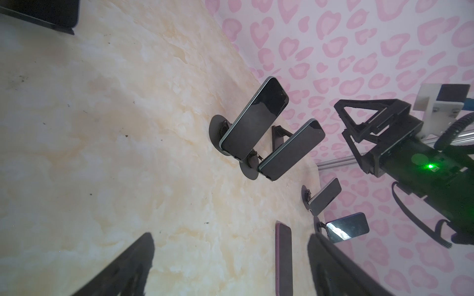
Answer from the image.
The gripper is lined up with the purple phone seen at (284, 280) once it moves 125 mm right and 336 mm down.
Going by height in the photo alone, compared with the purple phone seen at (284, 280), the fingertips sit higher.
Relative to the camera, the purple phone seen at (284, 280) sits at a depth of 380 mm.
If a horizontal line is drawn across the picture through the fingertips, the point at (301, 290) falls below it.
